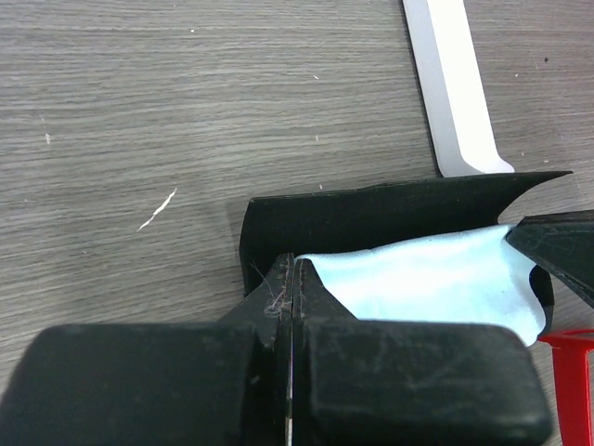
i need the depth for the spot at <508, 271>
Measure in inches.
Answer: 7.1 in
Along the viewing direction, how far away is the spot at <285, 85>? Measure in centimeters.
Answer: 19.7 cm
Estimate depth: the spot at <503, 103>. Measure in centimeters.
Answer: 24.6 cm
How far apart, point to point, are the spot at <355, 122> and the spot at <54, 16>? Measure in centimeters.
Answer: 15.7 cm
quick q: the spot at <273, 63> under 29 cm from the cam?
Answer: yes
